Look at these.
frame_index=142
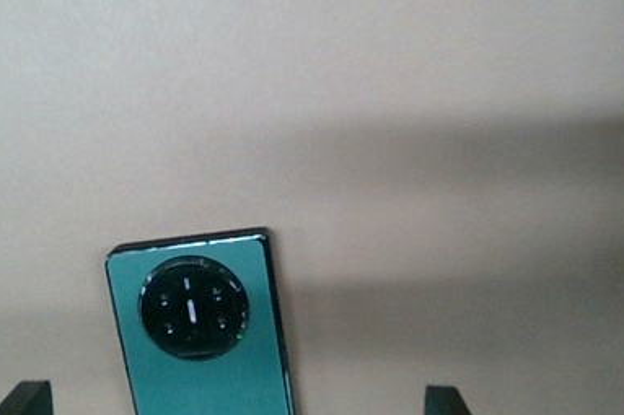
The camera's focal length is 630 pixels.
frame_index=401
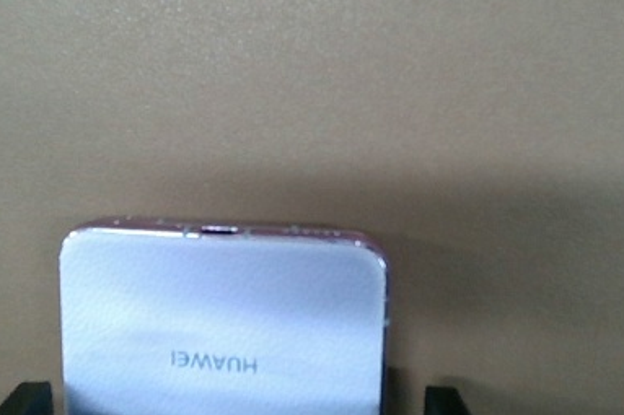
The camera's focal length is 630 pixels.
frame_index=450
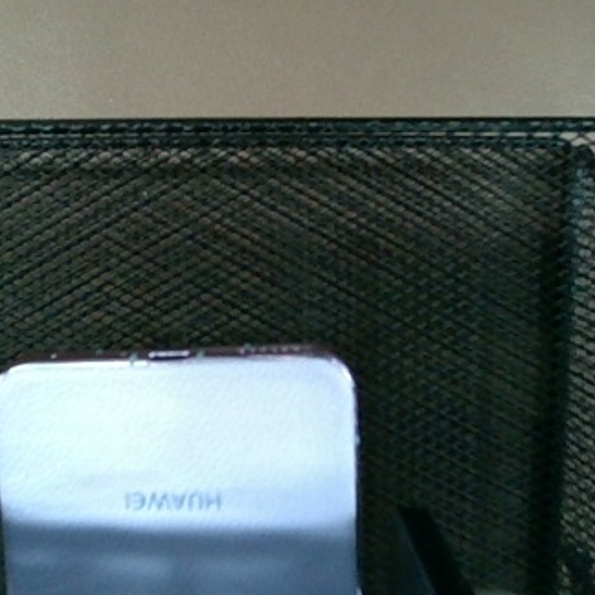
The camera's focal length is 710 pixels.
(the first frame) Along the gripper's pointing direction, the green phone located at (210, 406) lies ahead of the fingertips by 10.9 cm.
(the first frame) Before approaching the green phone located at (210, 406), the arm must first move 2.1 cm left and 5.7 cm down.
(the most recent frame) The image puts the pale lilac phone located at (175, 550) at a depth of 14.0 cm.
